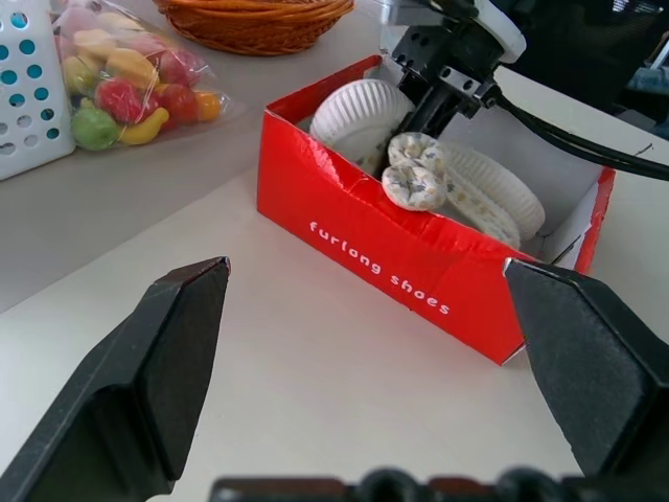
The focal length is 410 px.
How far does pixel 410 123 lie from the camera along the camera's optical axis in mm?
248

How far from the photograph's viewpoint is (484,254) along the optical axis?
212 mm

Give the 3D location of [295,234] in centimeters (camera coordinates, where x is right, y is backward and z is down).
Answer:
(-2.6, -26.8, -1.2)

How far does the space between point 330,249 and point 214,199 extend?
88 mm

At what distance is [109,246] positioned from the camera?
0.778 ft

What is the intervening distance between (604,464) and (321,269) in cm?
19.7

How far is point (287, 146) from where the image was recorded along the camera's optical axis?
0.774 feet

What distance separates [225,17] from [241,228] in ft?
0.75

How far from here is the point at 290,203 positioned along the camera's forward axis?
0.846 ft

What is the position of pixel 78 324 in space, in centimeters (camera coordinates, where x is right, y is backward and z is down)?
(-12.6, -20.1, 3.5)

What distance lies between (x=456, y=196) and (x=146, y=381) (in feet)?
0.71

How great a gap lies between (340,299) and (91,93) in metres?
0.22

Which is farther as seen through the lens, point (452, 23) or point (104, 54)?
point (104, 54)

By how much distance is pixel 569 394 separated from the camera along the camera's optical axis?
0.07 meters

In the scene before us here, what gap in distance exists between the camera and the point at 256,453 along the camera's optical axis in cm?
17.5

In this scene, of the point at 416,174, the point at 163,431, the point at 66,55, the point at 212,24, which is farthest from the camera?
the point at 212,24

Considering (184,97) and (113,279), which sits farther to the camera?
(184,97)

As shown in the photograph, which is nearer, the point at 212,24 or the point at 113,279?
the point at 113,279

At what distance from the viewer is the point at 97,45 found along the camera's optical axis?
0.974ft

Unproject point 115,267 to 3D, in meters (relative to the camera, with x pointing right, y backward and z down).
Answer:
(-0.122, -0.228, 0.008)

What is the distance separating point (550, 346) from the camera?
0.268 ft

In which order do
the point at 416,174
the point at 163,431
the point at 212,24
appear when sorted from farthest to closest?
1. the point at 212,24
2. the point at 416,174
3. the point at 163,431

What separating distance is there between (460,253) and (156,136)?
0.24 meters
